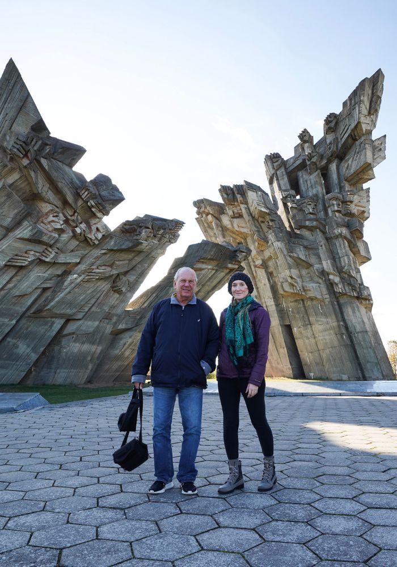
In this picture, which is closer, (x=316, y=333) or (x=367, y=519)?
(x=367, y=519)

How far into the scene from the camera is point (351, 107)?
68.8ft

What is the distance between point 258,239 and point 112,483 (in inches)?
733

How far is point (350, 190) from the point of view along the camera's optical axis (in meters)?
21.3

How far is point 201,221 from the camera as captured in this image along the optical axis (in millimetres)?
23281

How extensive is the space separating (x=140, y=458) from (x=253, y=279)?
20.1 metres

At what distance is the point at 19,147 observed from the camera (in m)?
10.9

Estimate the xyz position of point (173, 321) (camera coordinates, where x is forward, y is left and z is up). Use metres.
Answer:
(3.25, 0.21, -0.32)

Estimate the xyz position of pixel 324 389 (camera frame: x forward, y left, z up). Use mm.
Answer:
(13430, -4426, -3726)

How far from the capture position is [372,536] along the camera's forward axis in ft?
6.75

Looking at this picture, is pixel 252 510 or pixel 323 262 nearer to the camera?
pixel 252 510

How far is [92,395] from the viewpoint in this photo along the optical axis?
466 inches

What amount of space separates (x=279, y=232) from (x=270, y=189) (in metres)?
5.88

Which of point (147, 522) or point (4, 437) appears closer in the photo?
point (147, 522)

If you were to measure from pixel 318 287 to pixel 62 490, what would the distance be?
18460mm

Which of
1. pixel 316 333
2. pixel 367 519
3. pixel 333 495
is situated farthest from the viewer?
pixel 316 333

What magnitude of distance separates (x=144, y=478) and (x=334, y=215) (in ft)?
64.6

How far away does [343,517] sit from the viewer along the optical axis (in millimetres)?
2328

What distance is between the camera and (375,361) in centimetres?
1798

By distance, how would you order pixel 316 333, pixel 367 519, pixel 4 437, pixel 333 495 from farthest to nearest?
pixel 316 333 > pixel 4 437 > pixel 333 495 > pixel 367 519

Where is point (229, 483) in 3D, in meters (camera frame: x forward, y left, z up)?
(2.87, -0.24, -1.51)

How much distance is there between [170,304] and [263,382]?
102 centimetres

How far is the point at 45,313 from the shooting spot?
42.6 ft
